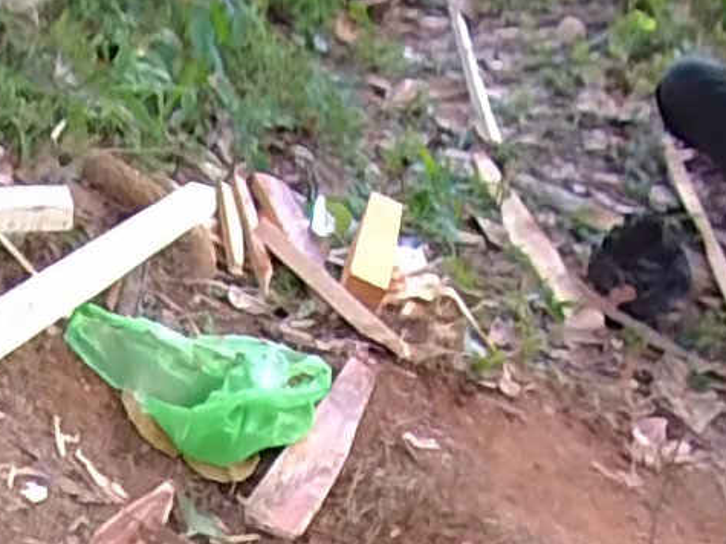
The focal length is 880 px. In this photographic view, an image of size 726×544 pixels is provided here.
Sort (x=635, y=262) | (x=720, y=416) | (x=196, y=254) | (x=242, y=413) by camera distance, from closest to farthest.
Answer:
(x=242, y=413) → (x=196, y=254) → (x=720, y=416) → (x=635, y=262)

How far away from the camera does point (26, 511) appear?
607 millimetres

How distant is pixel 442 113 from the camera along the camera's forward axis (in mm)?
2260

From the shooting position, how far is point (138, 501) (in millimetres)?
691

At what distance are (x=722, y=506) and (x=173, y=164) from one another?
34.42 inches

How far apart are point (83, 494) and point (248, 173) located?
79.2 cm

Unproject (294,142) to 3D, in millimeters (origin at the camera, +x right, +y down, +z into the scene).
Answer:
(-133, -248, 1685)

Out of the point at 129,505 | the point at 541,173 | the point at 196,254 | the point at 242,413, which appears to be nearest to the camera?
the point at 129,505

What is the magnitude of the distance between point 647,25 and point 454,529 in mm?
1920

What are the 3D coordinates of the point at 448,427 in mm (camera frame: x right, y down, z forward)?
(94, 172, 991)

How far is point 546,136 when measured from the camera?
212.8cm

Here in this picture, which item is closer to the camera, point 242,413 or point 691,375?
point 242,413

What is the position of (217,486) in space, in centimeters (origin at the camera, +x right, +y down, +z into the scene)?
(-13.1, 19.3, 78.3)

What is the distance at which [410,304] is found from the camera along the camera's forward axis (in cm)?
119.6

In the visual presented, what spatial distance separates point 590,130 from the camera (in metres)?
2.176

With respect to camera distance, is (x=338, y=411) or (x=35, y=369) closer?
(x=35, y=369)

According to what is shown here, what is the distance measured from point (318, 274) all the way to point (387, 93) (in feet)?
4.162

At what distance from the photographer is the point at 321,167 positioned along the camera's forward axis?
1.692 m

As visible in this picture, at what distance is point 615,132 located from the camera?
2170 mm

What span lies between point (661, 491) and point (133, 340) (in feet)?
2.201

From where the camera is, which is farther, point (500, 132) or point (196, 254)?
point (500, 132)

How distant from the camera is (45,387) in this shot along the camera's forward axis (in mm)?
736

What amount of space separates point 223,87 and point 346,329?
61.7cm
